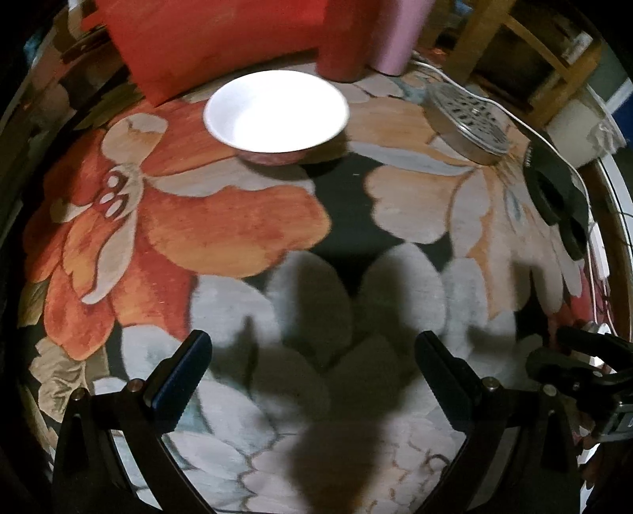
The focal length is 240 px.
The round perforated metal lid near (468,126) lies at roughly 0.215m from the camera.
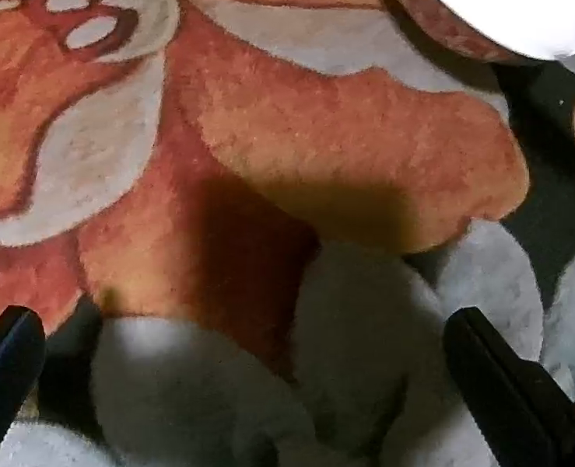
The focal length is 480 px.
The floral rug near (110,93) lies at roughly 0.173m from the camera.
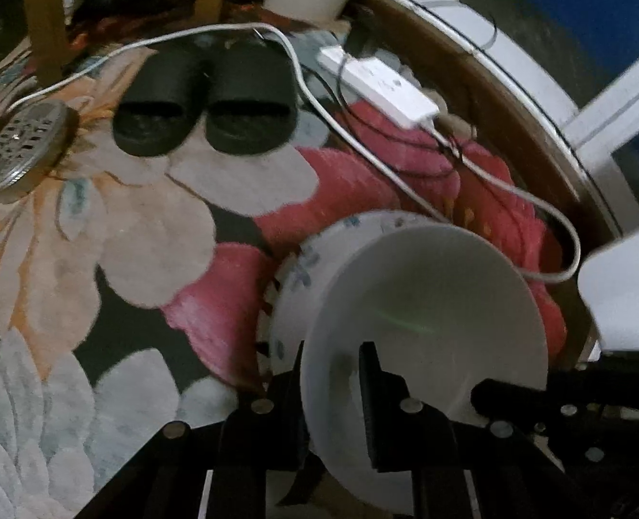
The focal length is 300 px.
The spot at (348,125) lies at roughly 0.334m from the camera.
